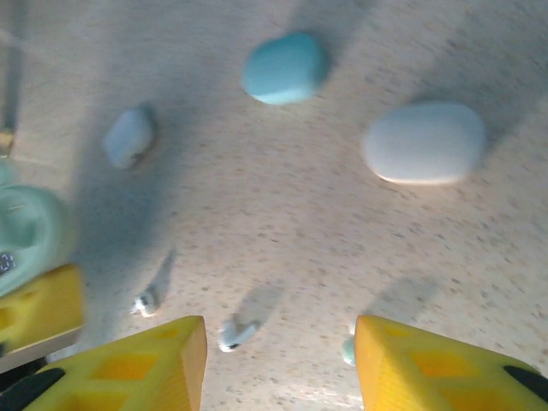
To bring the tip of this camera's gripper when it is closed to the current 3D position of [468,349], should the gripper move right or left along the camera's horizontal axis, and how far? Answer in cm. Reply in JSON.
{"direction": "right", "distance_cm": 3.9}

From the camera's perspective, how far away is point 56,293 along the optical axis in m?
0.146

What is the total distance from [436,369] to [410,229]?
0.130 meters

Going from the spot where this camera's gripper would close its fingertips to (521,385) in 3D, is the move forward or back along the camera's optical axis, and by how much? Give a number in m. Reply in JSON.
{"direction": "back", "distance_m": 0.036}

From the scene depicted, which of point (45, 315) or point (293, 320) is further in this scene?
point (293, 320)

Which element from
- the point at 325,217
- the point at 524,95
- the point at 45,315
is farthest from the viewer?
the point at 325,217

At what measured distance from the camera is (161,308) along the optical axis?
301 mm

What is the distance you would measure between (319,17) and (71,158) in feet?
1.120

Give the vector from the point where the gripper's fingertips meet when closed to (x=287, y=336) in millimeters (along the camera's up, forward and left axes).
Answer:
(-53, 137, -7)

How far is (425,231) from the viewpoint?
0.189 m

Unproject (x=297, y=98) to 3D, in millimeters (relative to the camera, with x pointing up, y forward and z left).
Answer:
(76, 231, -15)

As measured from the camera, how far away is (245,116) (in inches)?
10.49

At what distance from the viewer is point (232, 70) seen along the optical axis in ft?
0.911

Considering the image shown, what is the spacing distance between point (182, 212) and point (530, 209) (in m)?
0.246

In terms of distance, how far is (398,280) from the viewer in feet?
0.637

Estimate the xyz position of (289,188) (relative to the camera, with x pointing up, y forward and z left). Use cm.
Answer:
(1.4, 23.9, -1.0)

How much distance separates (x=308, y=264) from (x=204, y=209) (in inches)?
4.17

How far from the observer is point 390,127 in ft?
0.586

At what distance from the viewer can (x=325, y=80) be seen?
0.754ft

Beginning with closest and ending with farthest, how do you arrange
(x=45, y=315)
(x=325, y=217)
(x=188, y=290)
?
(x=45, y=315), (x=325, y=217), (x=188, y=290)

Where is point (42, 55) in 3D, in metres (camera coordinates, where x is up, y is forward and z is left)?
(0.223, 0.481, 0.338)

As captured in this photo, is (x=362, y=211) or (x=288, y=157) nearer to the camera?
(x=362, y=211)

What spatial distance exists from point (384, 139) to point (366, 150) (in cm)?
1.1

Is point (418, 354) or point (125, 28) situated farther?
point (125, 28)

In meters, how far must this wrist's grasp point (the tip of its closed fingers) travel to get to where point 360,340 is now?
0.022

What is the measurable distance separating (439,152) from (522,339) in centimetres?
9.9

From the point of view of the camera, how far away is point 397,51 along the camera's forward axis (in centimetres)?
20.5
